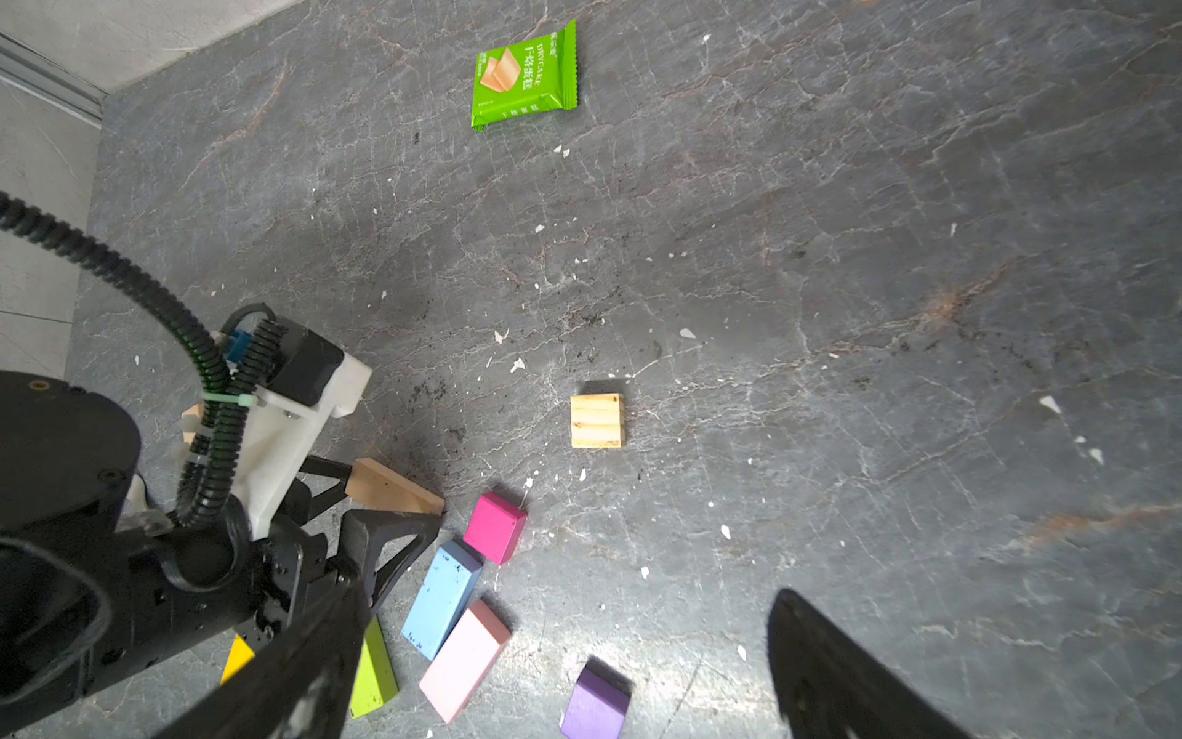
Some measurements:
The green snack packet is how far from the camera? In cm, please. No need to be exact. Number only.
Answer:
29
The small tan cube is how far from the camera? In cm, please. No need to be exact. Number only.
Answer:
24
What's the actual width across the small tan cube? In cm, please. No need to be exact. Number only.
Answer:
3
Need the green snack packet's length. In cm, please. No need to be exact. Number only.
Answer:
8
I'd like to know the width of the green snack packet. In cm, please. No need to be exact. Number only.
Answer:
5
